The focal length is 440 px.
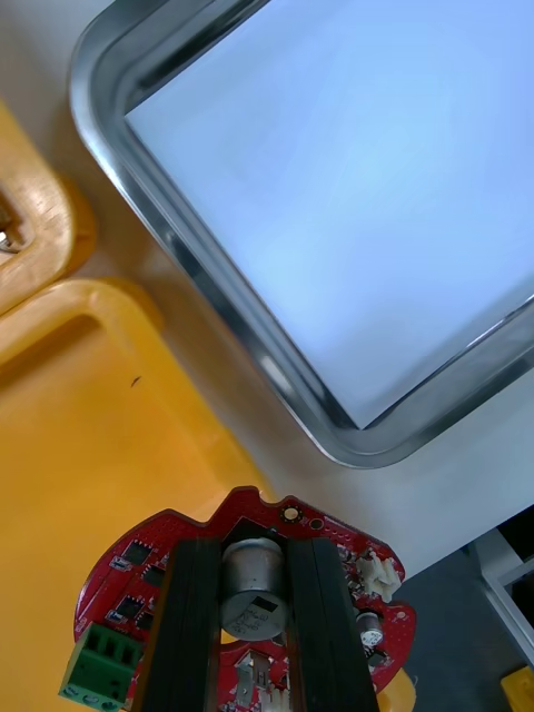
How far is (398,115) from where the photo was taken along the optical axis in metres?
0.23

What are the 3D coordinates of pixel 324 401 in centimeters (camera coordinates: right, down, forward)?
(4.0, 3.3, 25.7)

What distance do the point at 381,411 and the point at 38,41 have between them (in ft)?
0.87

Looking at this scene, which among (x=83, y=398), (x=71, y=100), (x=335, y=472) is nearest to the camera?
(x=71, y=100)

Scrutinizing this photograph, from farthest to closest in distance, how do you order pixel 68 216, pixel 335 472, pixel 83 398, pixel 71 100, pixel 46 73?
1. pixel 335 472
2. pixel 83 398
3. pixel 46 73
4. pixel 71 100
5. pixel 68 216

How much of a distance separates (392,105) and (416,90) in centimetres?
1.5

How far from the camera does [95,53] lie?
0.18m

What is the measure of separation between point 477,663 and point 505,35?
1282 millimetres

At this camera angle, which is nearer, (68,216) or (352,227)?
(68,216)

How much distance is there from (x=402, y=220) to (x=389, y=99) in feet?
0.20

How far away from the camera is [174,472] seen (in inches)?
10.40

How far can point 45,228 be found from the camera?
0.16 metres

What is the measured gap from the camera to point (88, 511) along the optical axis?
26.4cm

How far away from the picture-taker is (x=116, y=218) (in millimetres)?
227

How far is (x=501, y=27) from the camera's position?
0.22 meters

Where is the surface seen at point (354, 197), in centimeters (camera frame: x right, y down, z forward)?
(5.3, -8.0, 23.5)

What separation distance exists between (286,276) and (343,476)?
0.440 ft

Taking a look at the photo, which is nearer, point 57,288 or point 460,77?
point 57,288

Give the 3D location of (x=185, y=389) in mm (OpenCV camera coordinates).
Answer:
(-30, 19, 184)

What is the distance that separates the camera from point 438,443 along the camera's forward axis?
28.2 centimetres

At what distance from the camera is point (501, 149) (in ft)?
0.78

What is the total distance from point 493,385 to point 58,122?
10.46 inches
